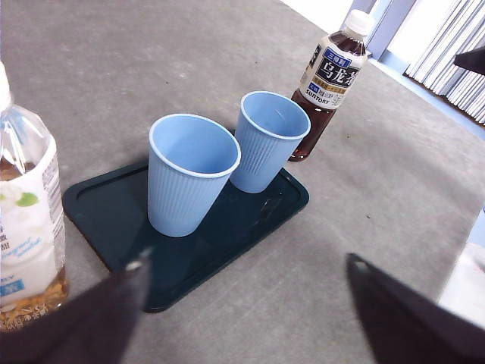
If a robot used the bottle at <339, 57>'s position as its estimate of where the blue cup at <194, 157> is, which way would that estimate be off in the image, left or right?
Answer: Right.
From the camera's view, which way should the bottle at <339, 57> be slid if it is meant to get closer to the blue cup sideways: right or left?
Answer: Left.
